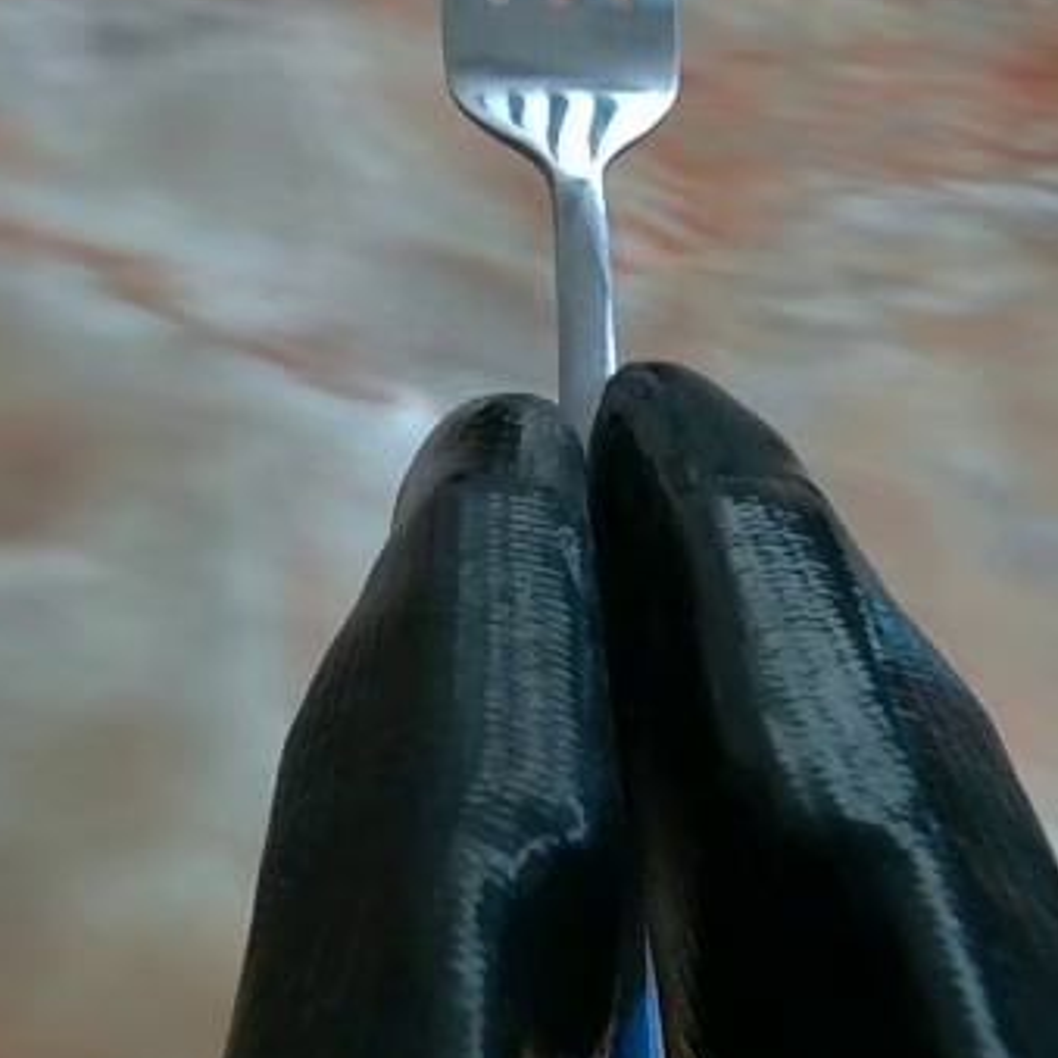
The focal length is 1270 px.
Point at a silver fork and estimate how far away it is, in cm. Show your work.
Position in the image: (569, 82)
Opposite edges: (444, 42), (675, 42)
Size in the image = 675 - 444 = 231 px
Actual size ~ 2.5 cm
Depth = focal length * actual size / size in the image = 1270 * 2.5 / 231 = 13.7 cm
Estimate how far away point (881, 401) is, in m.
0.32
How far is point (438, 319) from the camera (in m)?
0.33
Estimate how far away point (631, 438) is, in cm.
8.6
